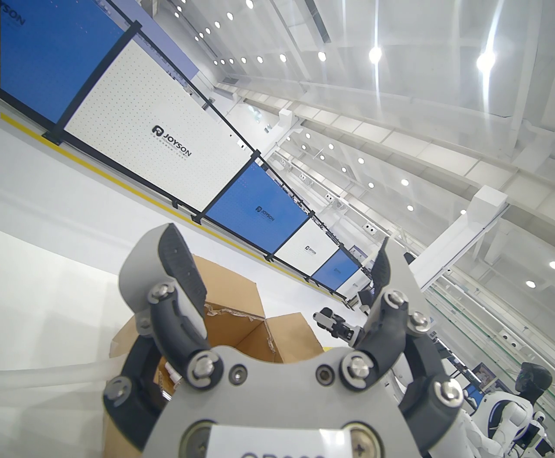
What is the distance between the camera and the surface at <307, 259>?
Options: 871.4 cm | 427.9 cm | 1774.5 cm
427.9 cm
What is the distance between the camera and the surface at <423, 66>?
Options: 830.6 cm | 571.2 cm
571.2 cm
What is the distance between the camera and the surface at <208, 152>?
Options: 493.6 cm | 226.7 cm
226.7 cm
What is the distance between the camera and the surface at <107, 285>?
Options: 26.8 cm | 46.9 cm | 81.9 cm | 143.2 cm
46.9 cm
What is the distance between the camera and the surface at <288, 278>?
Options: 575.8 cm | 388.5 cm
388.5 cm
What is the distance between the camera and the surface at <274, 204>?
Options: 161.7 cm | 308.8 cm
308.8 cm
